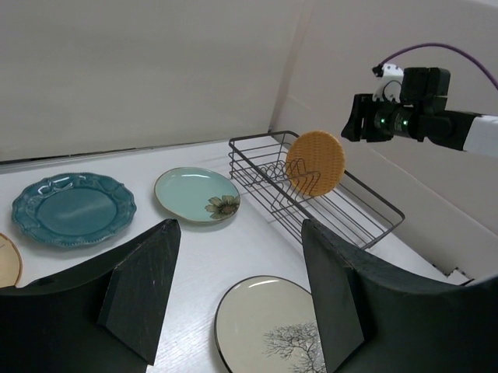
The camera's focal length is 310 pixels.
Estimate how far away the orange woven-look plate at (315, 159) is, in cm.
82.0
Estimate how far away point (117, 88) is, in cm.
69.7
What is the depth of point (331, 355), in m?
0.100
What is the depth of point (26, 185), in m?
0.600
